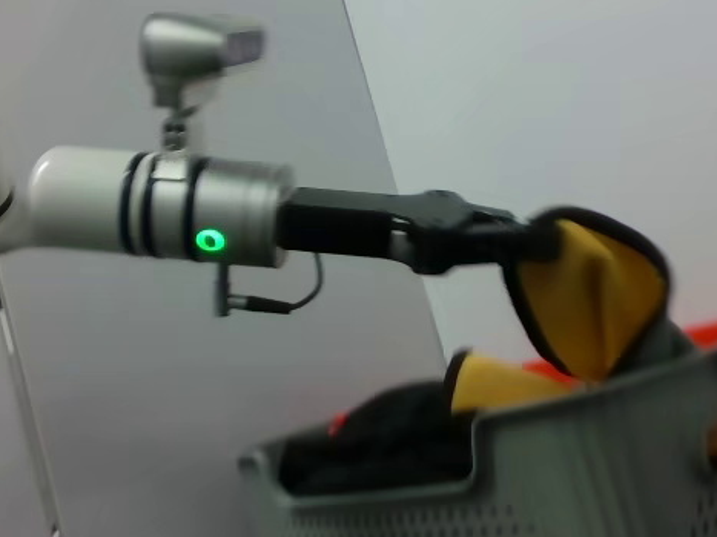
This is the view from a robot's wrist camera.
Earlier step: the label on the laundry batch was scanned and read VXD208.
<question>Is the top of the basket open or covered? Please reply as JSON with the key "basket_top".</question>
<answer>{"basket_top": "open"}</answer>
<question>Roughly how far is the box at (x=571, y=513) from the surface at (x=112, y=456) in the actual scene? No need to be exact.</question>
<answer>40 cm</answer>
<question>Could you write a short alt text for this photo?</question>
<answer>A robot arm with a black gripper holds a piece of cloth above a basket of fabric items against a pale wall.</answer>
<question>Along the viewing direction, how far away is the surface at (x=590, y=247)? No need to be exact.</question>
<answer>52 cm</answer>
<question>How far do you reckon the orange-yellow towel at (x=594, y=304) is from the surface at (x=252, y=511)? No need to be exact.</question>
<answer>32 cm</answer>
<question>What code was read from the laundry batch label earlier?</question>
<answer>The laundry batch label read VXD208.</answer>
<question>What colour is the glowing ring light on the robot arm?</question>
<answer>Bright green</answer>
